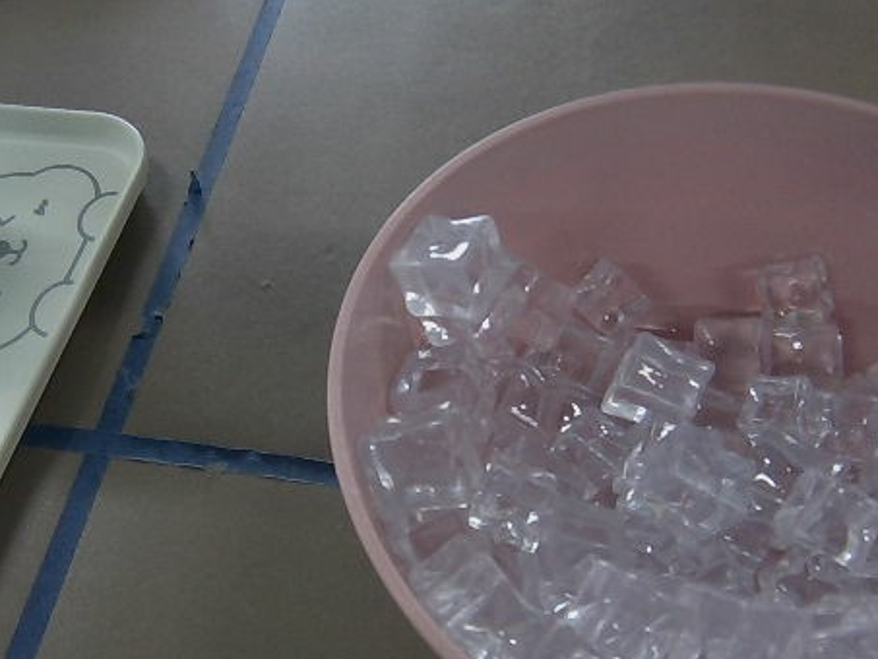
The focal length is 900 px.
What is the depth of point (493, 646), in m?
0.208
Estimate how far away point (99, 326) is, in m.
0.354
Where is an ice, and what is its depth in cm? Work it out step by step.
Location: (661, 378)
Opposite edges: (618, 368), (696, 403)
Size in pixels = √((696 - 618)² + (403 - 368)²) = 85 px
Real size ≈ 2.4 cm
Distance = focal length × real size / size in pixels = 900 × 2.4 / 85 = 25.4 cm
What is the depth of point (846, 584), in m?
0.231
